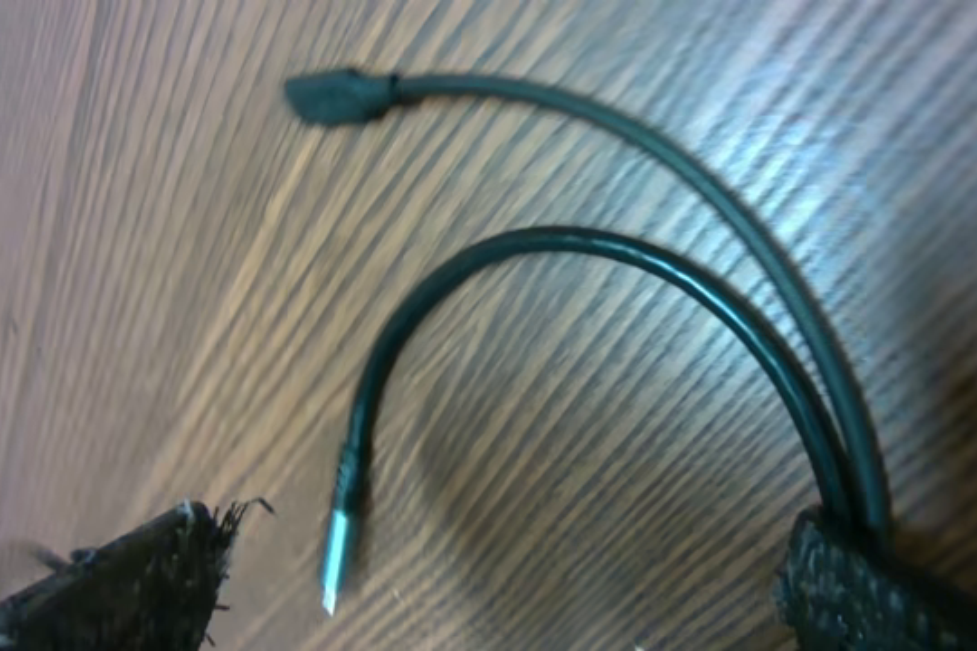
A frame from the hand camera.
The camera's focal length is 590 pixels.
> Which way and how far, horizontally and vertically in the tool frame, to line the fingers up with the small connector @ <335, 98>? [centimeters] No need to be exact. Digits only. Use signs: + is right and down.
[-4, -6]
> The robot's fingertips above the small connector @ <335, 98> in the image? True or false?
False.
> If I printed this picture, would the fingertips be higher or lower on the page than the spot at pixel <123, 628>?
Higher.
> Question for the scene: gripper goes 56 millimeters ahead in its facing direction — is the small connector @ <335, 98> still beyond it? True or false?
True.
